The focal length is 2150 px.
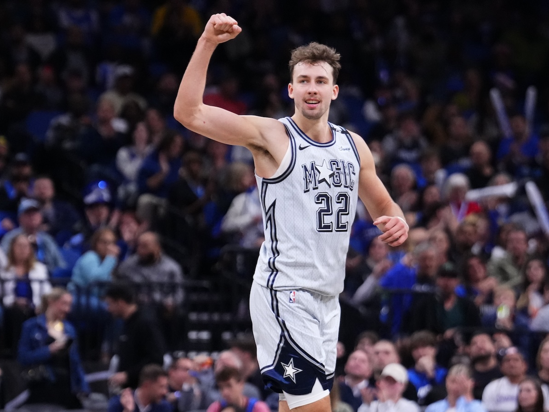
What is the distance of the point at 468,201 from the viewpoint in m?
25.3

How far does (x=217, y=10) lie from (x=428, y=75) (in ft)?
12.3

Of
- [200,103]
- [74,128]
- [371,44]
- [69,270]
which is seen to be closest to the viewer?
[200,103]

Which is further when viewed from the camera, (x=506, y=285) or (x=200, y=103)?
(x=506, y=285)

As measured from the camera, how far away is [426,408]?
18241 millimetres

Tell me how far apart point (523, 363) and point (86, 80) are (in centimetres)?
1221

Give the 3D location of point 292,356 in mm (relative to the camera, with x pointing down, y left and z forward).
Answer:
(737, -89, 10507)

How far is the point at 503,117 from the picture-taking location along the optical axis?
30899mm

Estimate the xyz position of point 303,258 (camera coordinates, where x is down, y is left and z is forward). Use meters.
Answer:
(0.26, -0.14, 10.54)

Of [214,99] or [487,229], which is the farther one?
[214,99]

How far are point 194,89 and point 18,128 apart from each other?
1640cm

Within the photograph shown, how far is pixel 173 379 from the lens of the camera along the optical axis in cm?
1851

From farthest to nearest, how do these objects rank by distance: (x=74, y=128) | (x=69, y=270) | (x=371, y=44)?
1. (x=371, y=44)
2. (x=74, y=128)
3. (x=69, y=270)

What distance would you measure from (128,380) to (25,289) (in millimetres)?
2053

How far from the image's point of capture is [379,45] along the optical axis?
3361cm

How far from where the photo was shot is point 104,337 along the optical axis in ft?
68.5

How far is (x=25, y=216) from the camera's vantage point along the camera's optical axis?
21.8m

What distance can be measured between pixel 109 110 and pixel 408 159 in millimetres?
4328

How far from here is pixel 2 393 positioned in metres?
18.7

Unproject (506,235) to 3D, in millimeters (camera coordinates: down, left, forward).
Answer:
(324, -2517, 23280)

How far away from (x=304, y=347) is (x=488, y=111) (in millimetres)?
21145

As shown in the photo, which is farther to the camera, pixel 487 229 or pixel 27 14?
pixel 27 14

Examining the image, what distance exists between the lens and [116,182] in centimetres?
2508
